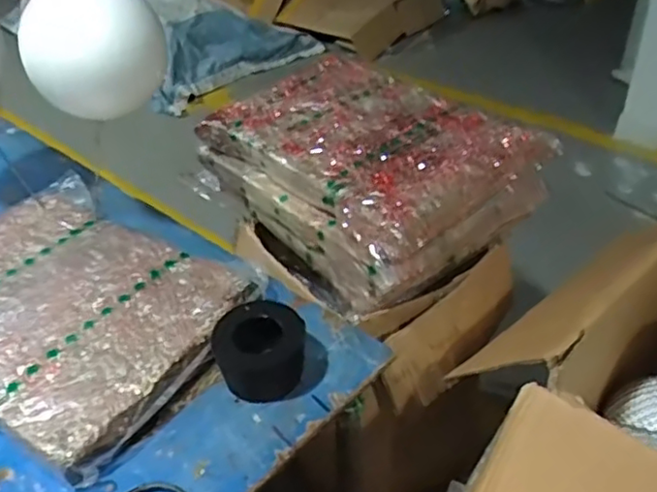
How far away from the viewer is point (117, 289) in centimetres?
91.7

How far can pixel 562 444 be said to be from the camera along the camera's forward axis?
777 mm

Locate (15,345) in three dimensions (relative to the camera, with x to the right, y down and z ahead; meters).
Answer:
(-0.419, 0.133, 0.852)

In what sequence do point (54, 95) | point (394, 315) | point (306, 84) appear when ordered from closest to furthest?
point (54, 95) → point (394, 315) → point (306, 84)

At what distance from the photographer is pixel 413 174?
101.9 cm

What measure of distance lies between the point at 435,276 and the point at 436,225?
0.498 ft

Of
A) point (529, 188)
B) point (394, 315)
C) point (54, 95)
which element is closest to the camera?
point (54, 95)

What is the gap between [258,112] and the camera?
1.225 meters

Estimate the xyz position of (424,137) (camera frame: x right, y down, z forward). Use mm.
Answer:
(169, -191, 1116)

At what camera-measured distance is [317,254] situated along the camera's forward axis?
106.3 cm

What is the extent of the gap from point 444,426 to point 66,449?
103.1cm

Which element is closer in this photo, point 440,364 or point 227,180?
point 440,364

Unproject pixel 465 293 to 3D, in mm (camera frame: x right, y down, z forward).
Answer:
(238, 83, 1106)

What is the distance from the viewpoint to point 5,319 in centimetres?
89.4

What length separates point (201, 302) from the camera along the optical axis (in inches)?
35.13

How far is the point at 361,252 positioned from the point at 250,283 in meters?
0.169

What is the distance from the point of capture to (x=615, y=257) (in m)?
1.264

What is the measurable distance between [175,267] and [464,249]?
47.2cm

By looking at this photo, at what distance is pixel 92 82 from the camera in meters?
0.927

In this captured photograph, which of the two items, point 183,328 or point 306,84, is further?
point 306,84

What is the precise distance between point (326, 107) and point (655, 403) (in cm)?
79.9

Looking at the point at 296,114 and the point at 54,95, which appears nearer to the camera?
the point at 54,95

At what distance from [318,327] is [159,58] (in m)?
0.476
